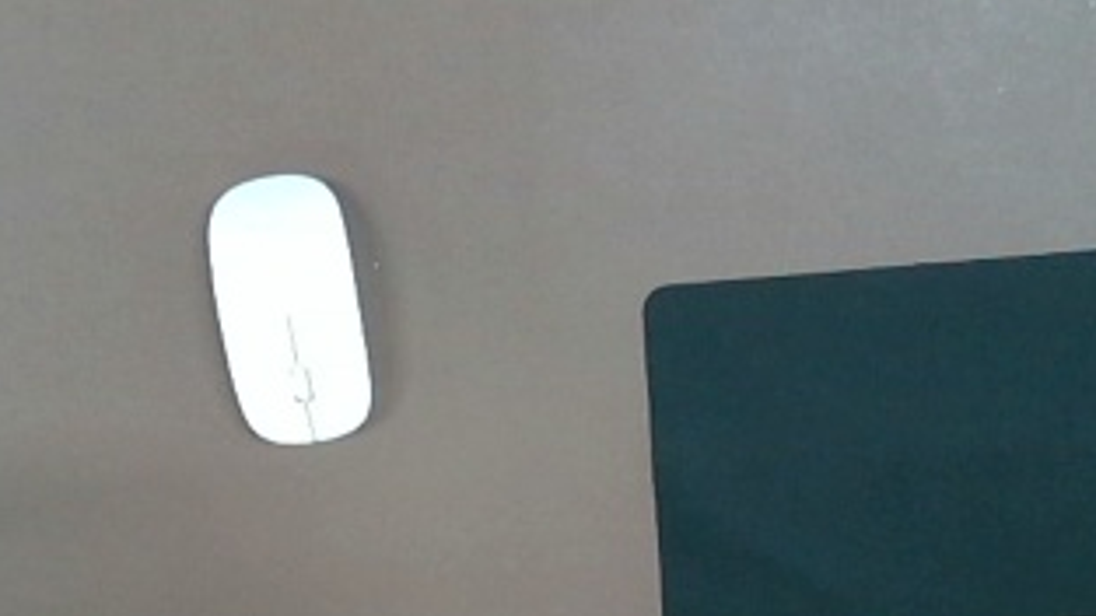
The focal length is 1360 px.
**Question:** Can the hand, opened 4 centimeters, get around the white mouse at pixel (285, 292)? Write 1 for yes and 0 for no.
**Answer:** 0

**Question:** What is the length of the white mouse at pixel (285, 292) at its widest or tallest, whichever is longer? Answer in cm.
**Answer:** About 11.3 centimeters

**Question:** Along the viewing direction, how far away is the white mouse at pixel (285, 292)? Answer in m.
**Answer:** About 0.561 meters

